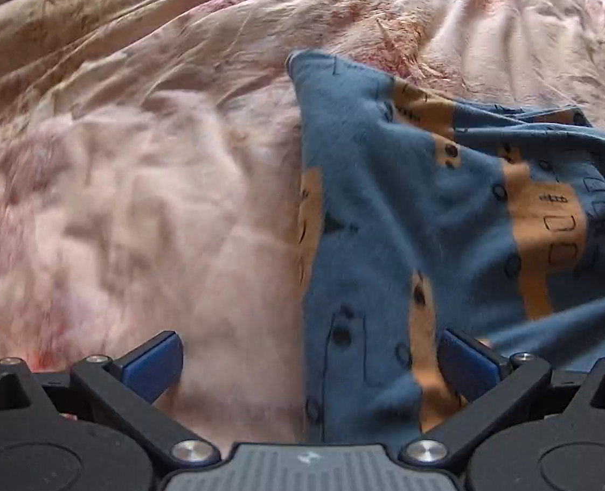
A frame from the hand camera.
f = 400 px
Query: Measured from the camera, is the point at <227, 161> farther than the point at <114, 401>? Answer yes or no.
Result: Yes
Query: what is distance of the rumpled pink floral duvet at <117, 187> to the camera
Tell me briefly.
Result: 21.2 centimetres.
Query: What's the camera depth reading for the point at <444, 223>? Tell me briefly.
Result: 16.7 centimetres from the camera.
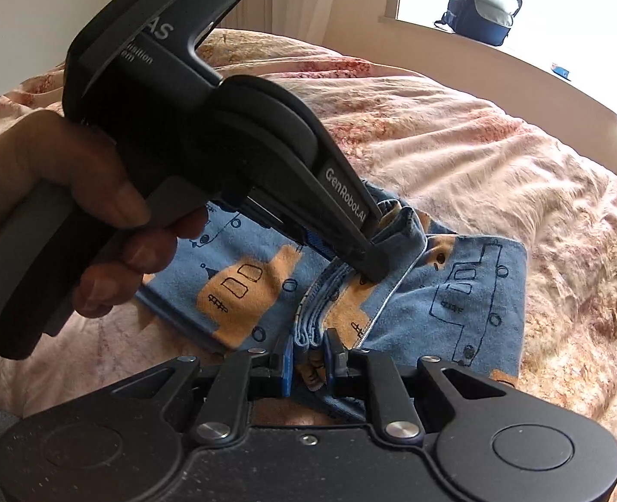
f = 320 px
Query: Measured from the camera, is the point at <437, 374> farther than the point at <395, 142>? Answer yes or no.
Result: No
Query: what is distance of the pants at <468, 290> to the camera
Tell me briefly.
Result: 18.4 centimetres.
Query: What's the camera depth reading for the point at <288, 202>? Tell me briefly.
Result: 10.8 centimetres from the camera.
